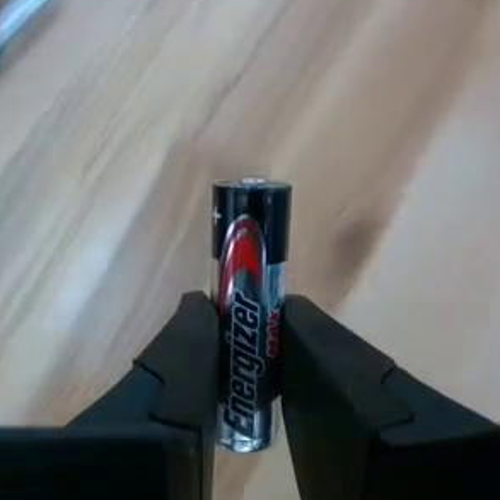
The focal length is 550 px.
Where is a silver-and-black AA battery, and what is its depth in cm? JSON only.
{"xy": [251, 200], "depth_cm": 9.1}
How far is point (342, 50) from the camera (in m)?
0.210
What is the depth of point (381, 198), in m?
0.197
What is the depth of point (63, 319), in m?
0.188
